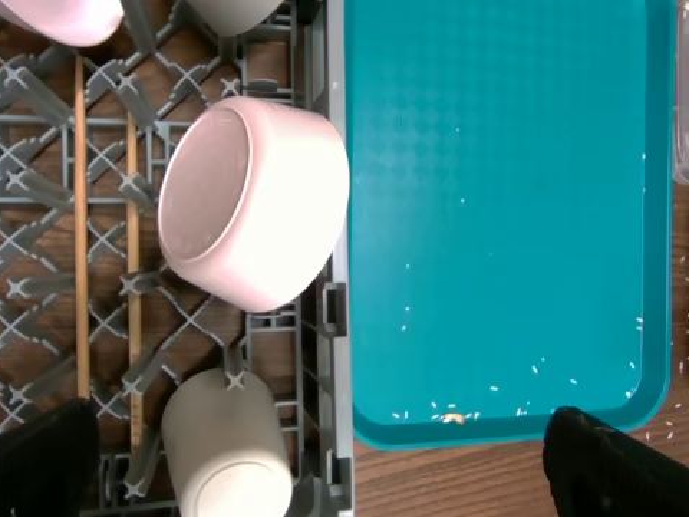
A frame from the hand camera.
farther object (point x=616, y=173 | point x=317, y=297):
point x=616, y=173
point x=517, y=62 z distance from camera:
39.3 centimetres
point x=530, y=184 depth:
39.6 centimetres
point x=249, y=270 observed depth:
21.7 centimetres
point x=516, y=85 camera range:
39.2 centimetres
